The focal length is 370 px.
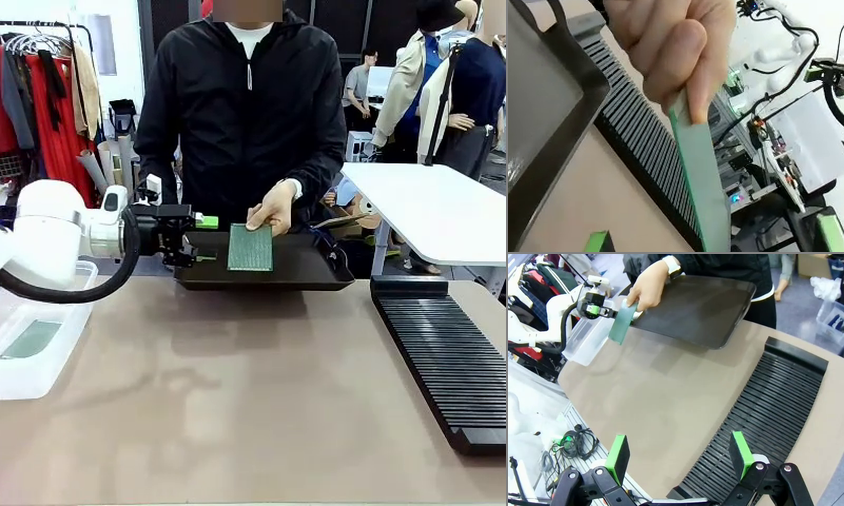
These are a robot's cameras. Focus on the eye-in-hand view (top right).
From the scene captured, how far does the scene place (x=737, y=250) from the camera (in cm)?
324.5

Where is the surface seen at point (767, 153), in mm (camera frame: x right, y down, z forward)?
(626, 186, 2456)

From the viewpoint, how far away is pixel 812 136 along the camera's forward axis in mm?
2453

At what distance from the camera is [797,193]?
2.537 metres

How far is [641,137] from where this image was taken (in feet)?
2.015

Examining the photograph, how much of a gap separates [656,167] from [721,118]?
6.045 feet

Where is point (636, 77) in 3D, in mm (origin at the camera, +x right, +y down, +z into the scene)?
(-84, -104, 781)

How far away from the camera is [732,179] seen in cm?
273.6

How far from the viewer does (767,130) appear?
2656mm

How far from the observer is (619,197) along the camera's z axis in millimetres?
505

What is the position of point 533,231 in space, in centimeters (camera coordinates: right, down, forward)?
(-14.2, 10.5, 33.9)

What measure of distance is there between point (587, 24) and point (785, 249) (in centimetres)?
345.1

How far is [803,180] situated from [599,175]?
2.183m

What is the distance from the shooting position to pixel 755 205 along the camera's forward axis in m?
3.095

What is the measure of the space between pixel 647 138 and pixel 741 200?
2.260 meters

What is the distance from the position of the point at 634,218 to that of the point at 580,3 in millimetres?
440

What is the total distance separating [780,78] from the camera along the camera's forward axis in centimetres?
240.1

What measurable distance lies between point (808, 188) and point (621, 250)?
218.1cm
